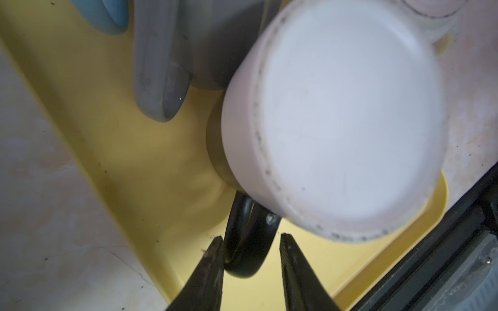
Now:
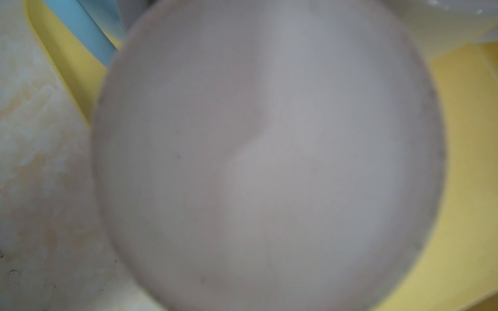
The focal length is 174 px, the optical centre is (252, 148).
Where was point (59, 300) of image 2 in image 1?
out of view
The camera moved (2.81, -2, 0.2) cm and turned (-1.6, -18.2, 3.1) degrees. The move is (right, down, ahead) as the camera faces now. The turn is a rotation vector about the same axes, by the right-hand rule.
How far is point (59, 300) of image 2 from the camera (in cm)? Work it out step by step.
Match in image 1: out of view, so can't triangulate
Depth by eye ~ 15.3 cm
